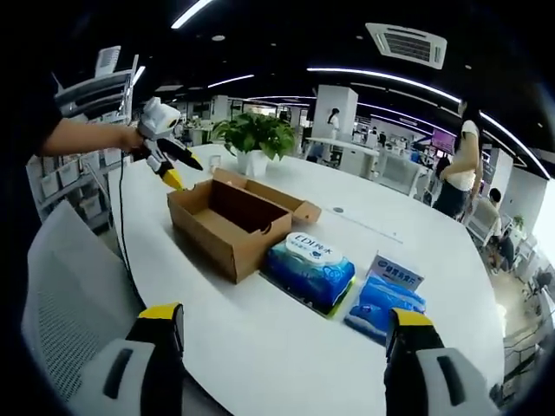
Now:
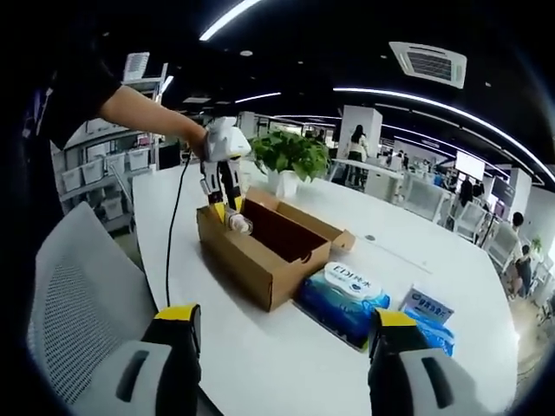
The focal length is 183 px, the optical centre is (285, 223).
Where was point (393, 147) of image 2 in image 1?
[369, 125]
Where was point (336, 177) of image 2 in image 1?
[311, 155]
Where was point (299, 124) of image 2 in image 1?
[273, 105]
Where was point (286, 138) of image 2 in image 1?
[252, 118]
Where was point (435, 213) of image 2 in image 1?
[411, 188]
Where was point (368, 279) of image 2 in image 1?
[330, 247]
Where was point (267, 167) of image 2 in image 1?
[236, 149]
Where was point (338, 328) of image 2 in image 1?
[304, 295]
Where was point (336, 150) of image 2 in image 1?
[310, 129]
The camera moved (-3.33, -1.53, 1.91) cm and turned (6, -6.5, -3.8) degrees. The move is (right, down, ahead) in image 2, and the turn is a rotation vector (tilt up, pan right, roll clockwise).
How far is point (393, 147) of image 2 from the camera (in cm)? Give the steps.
Same point in image 1: (369, 125)
Lens distortion: too large to triangulate
Depth by eye ≈ 555.9 cm
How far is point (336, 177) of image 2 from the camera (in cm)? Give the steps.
Same point in image 1: (311, 155)
Lens distortion: small
Corrected for the turn = (311, 155) rotated by (-6, 6.5, 3.8) degrees = (335, 177)
Disparity in x = 335 − 336 = -1 px, too small to triangulate
Depth by eye ≈ 430.9 cm
